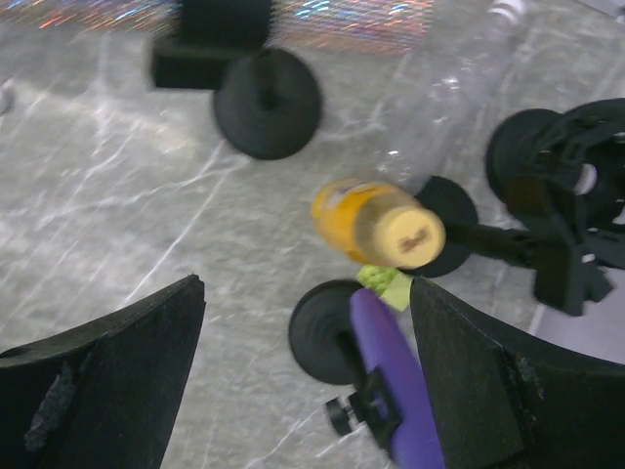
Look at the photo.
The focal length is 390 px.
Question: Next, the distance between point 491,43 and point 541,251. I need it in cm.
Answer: Approximately 25.7 cm.

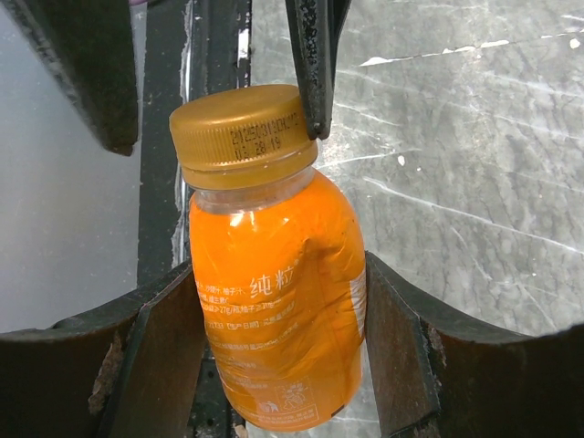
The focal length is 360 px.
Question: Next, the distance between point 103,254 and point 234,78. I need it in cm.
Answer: Approximately 22.2 cm.

